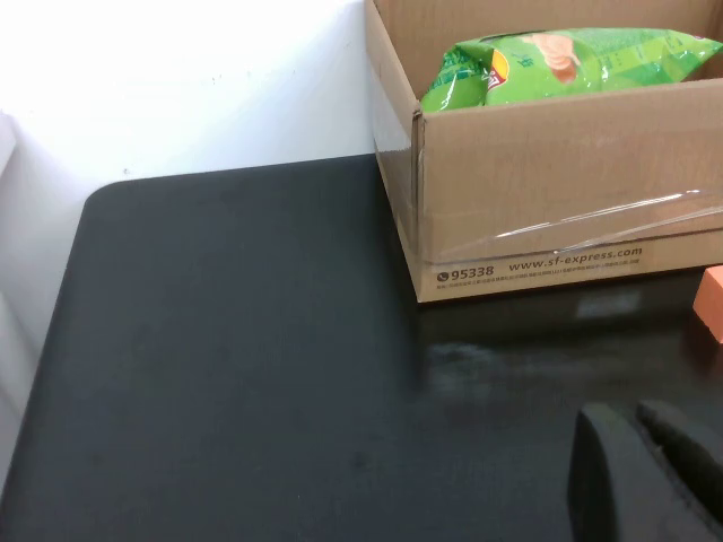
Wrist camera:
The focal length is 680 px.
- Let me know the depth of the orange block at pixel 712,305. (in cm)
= 45.7
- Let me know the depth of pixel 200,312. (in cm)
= 50.2
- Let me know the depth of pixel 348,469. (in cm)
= 39.2
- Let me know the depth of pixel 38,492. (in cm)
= 39.2
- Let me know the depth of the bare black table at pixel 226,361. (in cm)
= 46.1
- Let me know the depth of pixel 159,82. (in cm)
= 60.1
